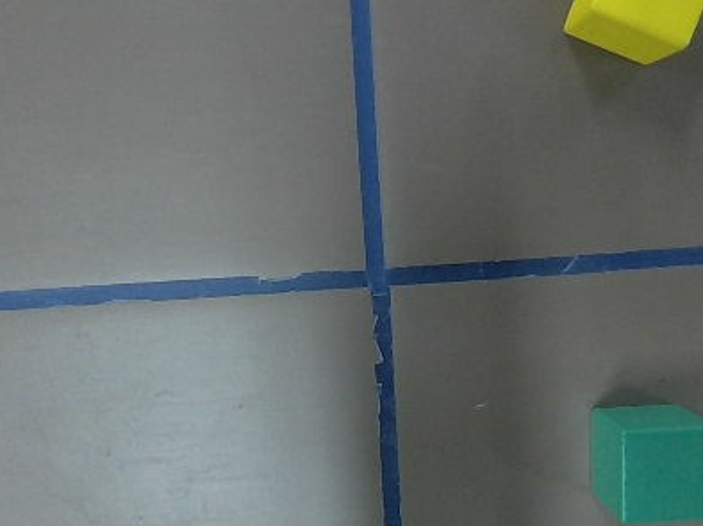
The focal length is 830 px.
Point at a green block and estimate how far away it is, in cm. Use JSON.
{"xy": [653, 450], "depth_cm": 41.1}
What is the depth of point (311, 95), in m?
0.42
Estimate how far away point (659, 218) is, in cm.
44.0
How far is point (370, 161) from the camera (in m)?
0.43
